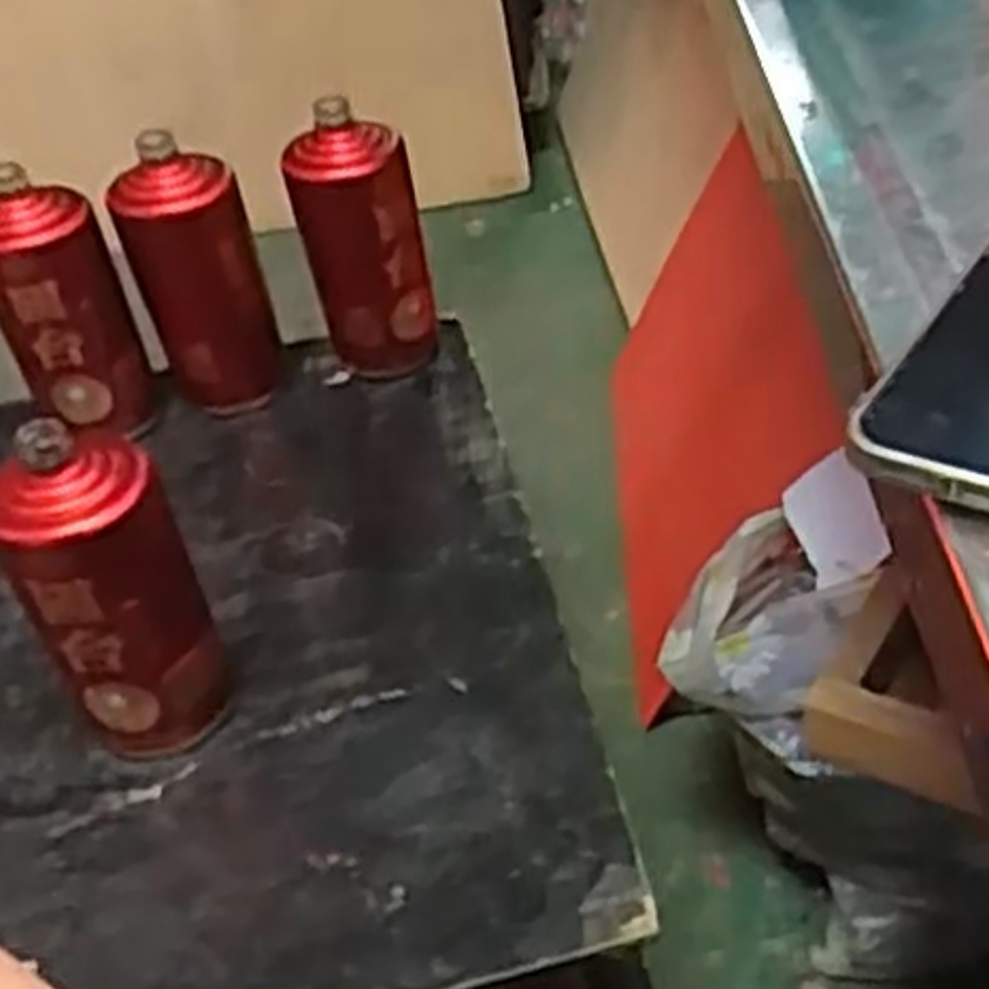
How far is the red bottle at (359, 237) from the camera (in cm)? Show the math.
Edges: (326, 98), (396, 377)
True size ≈ 19.8 cm
Size in pixels = √((396 − 326)² + (377 − 98)²) = 288 px
Focal length ≈ 1420 px
Depth = focal length × true size / size in pixels = 1420 × 19.8 / 288 = 97.6 cm
